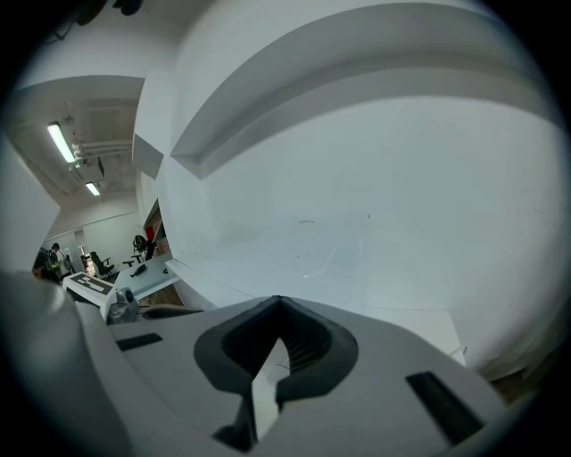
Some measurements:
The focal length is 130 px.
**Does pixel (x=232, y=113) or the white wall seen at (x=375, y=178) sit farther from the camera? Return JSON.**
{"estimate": "pixel (x=232, y=113)"}

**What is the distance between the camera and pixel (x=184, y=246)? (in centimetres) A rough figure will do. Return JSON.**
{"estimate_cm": 59}

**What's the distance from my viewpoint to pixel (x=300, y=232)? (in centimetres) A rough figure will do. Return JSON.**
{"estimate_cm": 42}

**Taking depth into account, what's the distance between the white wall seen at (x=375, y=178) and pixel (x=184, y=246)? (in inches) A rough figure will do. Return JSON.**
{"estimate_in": 32}

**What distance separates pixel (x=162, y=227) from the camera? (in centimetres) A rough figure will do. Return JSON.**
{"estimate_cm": 89}

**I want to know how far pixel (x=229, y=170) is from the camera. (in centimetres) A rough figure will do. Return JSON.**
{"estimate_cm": 52}

